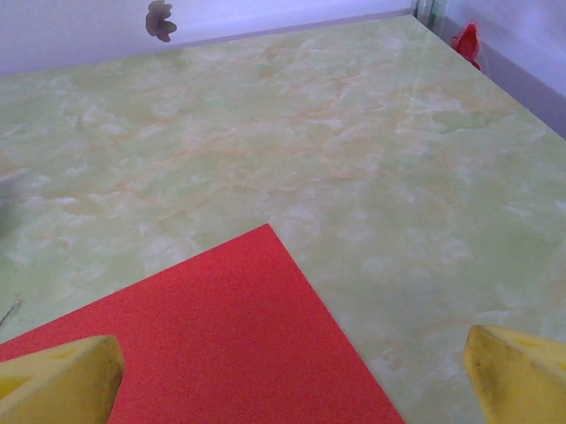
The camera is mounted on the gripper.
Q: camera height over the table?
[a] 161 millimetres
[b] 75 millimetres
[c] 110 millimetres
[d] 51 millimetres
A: a
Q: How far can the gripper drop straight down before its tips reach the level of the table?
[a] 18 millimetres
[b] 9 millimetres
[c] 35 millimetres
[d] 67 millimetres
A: d
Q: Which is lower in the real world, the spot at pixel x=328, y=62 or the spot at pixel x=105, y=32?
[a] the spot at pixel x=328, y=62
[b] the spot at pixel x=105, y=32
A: a
